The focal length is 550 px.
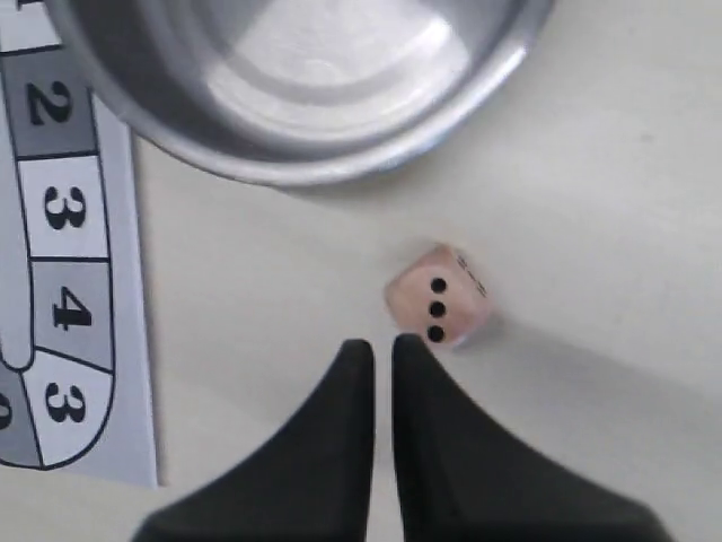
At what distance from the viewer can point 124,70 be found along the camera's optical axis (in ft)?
0.64

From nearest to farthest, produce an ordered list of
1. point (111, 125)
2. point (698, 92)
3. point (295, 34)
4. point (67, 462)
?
point (698, 92) → point (295, 34) → point (111, 125) → point (67, 462)

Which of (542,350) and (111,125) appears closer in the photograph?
(542,350)

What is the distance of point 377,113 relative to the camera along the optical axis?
0.21 m

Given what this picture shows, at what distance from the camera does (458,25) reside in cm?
19.6

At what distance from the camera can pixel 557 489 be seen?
0.06 m

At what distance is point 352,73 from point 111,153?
110mm

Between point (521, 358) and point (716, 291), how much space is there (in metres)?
0.07

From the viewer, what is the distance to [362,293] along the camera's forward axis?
219mm

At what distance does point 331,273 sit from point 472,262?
2.18 inches

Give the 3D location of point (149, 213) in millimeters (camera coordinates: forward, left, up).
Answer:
(238, 89, 15)

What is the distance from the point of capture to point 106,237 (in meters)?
0.24

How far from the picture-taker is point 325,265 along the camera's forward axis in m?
0.22

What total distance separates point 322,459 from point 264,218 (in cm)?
16.3

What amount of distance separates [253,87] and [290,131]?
2.4 cm

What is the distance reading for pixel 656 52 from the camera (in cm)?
18.5

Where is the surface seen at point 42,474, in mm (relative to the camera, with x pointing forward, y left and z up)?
(266, 151, -107)

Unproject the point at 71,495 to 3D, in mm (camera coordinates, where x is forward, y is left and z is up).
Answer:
(263, 135, -115)

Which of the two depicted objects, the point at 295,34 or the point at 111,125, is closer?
the point at 295,34

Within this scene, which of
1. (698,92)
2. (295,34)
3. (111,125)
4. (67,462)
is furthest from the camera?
(67,462)

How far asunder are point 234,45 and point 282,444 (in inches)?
7.18

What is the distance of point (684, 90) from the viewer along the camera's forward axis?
18.4 cm

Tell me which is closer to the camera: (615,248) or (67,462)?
(615,248)
